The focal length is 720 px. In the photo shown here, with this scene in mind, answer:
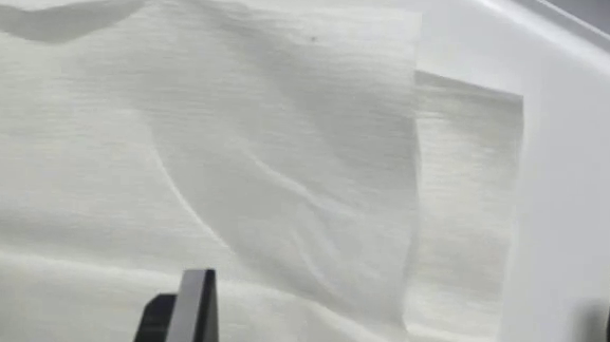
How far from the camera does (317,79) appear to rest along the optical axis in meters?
0.177

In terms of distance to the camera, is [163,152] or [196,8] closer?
[196,8]

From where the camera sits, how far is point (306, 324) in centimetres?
21.0

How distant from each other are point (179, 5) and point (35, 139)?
6.6cm

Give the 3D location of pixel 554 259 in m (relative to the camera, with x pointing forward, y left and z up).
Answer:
(0.185, -0.063, -0.022)

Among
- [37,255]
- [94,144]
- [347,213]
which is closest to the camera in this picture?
[347,213]

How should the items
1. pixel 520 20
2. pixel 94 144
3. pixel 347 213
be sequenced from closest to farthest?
pixel 520 20
pixel 347 213
pixel 94 144

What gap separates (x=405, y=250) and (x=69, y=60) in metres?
0.108

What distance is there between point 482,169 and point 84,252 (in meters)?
0.127

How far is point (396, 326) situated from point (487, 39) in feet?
0.260

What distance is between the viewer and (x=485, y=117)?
0.582 ft

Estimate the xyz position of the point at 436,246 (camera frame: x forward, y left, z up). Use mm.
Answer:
(191, -34, -20)

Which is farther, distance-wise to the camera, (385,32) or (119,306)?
(119,306)

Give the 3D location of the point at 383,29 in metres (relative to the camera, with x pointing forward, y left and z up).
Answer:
(0.172, -0.018, 0.033)

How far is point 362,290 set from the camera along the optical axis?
19.7 cm

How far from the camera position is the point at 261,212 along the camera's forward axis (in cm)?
20.1

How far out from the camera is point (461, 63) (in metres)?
0.176

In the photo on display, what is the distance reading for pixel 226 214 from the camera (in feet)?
0.678

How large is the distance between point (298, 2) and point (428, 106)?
0.042 m

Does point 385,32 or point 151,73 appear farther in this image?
point 151,73

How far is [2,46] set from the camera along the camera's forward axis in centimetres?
20.9

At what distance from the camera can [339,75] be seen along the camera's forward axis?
175mm

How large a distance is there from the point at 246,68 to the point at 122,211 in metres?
0.066
